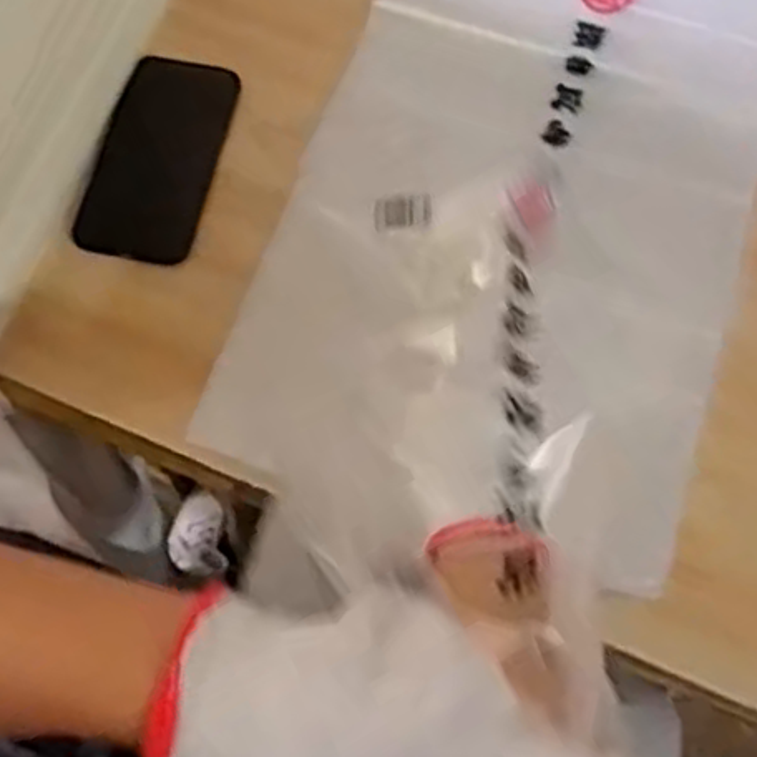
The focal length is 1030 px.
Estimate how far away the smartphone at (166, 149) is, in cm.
68.6
